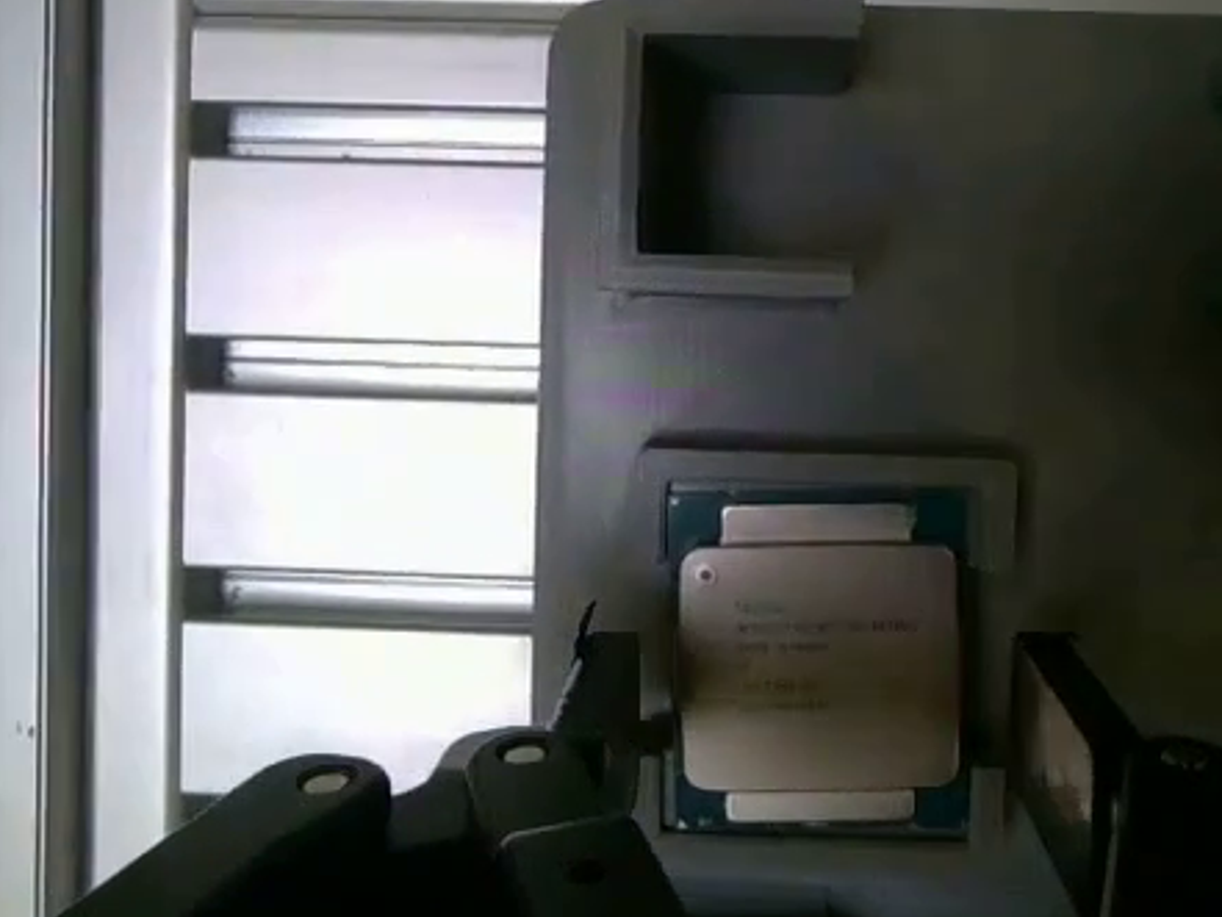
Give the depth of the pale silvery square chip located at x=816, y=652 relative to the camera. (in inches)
about 6.4 inches
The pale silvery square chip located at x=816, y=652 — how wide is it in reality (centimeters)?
about 4.1 centimeters
